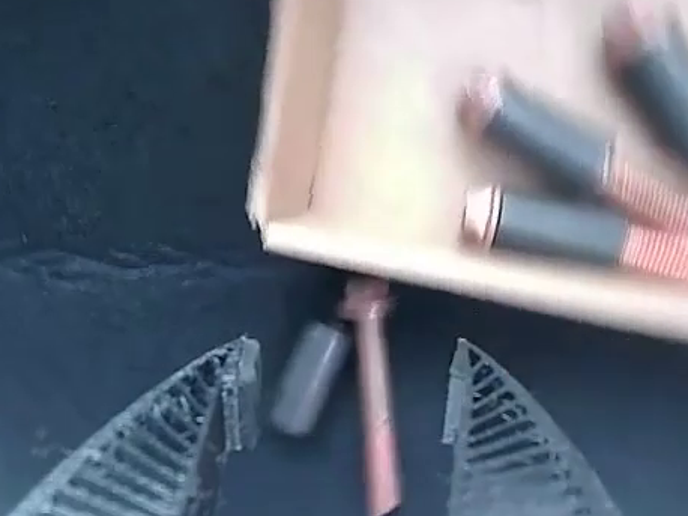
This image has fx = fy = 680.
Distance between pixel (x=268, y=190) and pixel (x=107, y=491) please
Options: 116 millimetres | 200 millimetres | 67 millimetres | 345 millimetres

116 millimetres

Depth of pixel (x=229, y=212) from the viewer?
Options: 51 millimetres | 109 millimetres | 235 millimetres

235 millimetres

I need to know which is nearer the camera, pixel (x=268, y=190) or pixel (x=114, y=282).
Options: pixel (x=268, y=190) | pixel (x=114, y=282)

pixel (x=268, y=190)

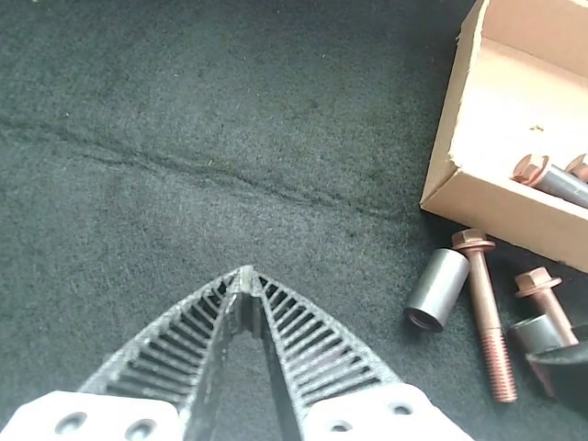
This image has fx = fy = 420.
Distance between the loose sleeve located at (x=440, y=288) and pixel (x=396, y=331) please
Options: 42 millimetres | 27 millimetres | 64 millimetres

27 millimetres

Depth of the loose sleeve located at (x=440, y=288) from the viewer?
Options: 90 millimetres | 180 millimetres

180 millimetres

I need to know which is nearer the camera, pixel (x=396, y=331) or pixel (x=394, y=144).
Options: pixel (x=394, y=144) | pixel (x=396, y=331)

pixel (x=396, y=331)

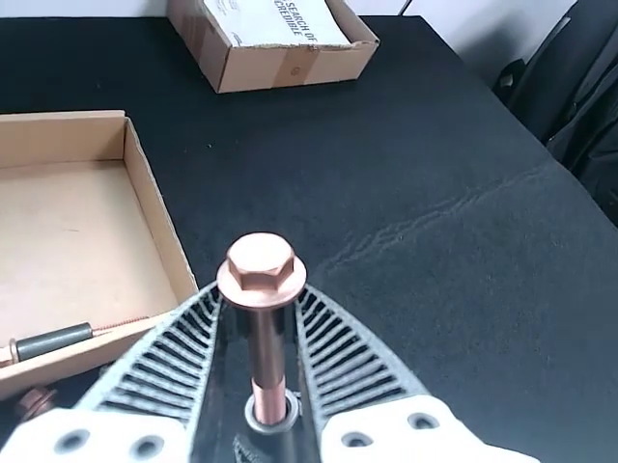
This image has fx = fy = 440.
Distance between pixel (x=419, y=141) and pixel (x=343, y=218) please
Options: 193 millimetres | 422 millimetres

193 millimetres

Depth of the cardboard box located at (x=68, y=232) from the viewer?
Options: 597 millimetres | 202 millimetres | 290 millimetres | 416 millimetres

290 millimetres

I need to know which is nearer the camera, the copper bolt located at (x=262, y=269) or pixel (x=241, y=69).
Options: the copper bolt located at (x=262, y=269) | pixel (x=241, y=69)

the copper bolt located at (x=262, y=269)

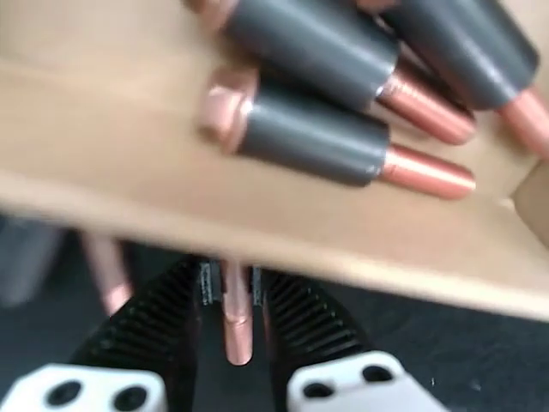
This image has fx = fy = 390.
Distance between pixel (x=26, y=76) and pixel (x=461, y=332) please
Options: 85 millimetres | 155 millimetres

155 millimetres

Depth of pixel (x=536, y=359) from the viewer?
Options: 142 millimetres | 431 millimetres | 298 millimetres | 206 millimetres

142 millimetres

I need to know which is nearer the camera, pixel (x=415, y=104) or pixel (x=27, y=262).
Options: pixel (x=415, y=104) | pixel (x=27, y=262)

pixel (x=415, y=104)

